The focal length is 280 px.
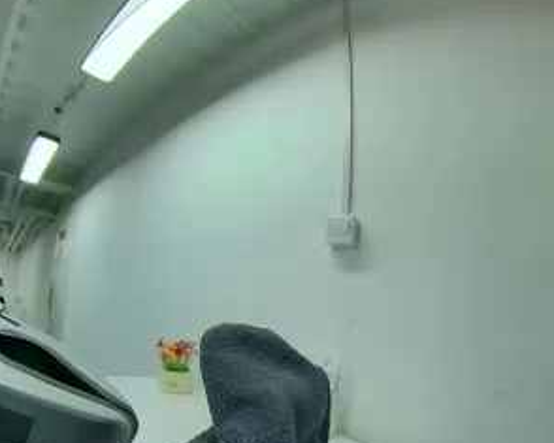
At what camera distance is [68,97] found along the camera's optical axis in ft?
7.139

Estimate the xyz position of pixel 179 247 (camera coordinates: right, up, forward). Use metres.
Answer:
(-0.499, -0.121, 1.433)

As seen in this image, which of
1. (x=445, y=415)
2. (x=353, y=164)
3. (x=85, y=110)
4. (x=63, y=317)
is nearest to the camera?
(x=445, y=415)

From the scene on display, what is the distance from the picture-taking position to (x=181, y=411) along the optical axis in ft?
2.315

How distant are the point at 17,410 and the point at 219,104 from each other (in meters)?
1.706

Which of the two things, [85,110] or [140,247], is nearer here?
[140,247]

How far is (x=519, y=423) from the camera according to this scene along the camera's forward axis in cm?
42.8

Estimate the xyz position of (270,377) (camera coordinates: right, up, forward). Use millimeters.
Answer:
(-3, -64, 106)

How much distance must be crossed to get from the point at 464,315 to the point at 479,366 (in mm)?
130

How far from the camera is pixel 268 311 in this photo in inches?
38.07

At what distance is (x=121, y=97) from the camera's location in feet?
7.441

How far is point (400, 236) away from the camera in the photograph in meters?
0.779

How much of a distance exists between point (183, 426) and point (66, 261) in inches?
129.86

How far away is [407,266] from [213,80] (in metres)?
1.592

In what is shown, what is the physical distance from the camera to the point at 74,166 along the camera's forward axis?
3.200 m

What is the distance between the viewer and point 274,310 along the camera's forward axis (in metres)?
0.957

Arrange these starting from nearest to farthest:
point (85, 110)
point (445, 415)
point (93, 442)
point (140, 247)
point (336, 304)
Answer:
point (93, 442)
point (445, 415)
point (336, 304)
point (140, 247)
point (85, 110)

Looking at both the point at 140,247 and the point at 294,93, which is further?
the point at 140,247

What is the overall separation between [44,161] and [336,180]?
9.112ft

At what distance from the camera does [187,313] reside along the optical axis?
1251mm

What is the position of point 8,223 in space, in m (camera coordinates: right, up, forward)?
(-4.422, 0.298, 3.788)

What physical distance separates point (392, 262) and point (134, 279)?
154.9 centimetres

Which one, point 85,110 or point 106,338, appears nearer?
point 106,338
